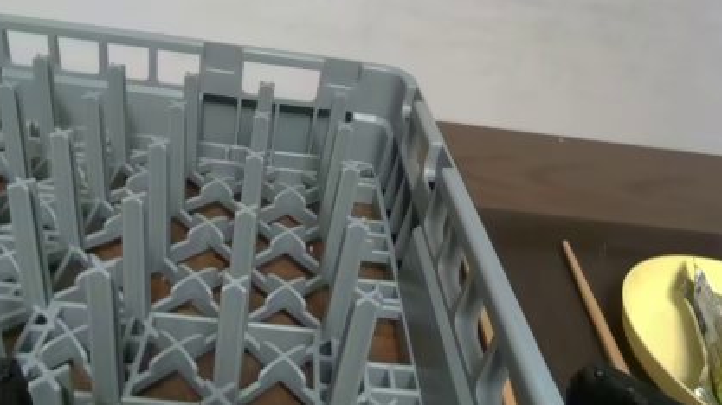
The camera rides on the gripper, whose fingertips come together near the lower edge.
The forward offset of the plate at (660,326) from the gripper's fingertips along the tool axis is nine inches.
Right now, the wooden chopstick at (610,347) is thirteen inches from the gripper tips.
Aligning the TCP with the plate requires a shift to the right.
